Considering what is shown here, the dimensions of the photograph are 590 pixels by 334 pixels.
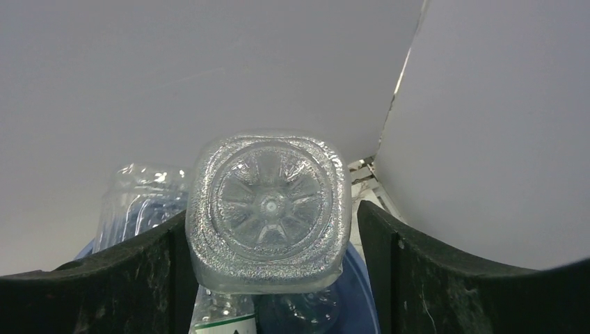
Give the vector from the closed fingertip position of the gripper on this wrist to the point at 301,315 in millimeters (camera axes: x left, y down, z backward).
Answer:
(-11, 115, -124)

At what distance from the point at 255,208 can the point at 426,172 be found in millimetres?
414

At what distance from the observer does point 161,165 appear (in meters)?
0.388

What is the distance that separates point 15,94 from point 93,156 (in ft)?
0.318

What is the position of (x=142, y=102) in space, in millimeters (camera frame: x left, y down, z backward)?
(158, -68, -305)

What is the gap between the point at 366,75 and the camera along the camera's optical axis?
414 millimetres

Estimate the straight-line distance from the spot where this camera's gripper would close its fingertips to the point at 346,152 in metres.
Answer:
0.426

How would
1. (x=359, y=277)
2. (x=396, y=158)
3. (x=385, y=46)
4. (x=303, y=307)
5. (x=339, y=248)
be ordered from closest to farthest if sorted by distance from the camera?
(x=339, y=248)
(x=359, y=277)
(x=303, y=307)
(x=385, y=46)
(x=396, y=158)

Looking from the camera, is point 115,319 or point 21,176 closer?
point 115,319

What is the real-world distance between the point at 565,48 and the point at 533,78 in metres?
0.034

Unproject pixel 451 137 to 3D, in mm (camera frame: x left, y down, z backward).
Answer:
(-203, -42, -396)

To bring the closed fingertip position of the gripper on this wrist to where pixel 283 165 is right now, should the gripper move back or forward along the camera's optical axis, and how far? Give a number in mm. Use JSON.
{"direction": "back", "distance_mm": 29}

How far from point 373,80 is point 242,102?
0.637ft

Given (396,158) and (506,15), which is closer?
(506,15)

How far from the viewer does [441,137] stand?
413mm

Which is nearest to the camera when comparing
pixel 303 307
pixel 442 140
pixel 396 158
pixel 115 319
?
pixel 115 319

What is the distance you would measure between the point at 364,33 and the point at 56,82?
315mm

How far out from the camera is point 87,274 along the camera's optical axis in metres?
0.064

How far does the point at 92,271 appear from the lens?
6.7 centimetres

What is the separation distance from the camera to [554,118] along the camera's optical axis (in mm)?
270

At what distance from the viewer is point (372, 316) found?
0.695 ft

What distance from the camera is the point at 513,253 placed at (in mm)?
363

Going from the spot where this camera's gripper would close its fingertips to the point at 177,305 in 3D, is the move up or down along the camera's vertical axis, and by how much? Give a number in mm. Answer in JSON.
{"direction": "down", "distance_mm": 30}

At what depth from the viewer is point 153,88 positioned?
298 mm

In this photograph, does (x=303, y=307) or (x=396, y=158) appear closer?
(x=303, y=307)

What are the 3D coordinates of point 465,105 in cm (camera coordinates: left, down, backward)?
(-20.1, -7.6, -35.7)

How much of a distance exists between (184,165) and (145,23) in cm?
19.6
